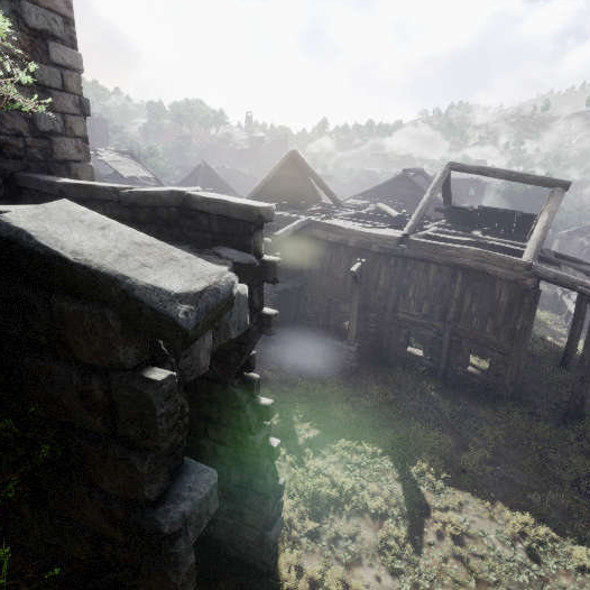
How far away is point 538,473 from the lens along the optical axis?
34.0 feet

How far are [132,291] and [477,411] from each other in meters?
14.2

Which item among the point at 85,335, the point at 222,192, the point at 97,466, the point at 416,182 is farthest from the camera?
the point at 222,192

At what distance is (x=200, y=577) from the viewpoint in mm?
6830

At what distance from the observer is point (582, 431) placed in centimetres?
1213

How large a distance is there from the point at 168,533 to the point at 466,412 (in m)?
13.2

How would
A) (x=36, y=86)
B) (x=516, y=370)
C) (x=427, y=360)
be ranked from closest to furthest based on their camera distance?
(x=36, y=86), (x=516, y=370), (x=427, y=360)

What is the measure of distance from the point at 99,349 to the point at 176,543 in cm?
126

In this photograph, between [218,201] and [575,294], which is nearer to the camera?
[218,201]

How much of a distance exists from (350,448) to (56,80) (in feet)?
37.5

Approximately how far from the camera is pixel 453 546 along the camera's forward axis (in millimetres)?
8004

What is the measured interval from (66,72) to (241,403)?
277 inches

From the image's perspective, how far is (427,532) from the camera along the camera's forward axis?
8.46m

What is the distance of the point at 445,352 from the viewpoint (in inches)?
567

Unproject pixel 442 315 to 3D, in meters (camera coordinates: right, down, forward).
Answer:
(5.91, 0.82, 14.34)

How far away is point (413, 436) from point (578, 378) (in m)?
6.14

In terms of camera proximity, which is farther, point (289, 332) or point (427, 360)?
point (289, 332)

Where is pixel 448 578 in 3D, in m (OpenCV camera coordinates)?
(3.18, 5.88, 7.45)

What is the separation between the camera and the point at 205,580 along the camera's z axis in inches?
267

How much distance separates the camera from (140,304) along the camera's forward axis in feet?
5.53

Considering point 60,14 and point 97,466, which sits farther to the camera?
point 60,14

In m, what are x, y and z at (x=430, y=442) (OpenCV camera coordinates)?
(4.21, 4.59, 11.17)

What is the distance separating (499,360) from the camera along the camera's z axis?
13375 mm
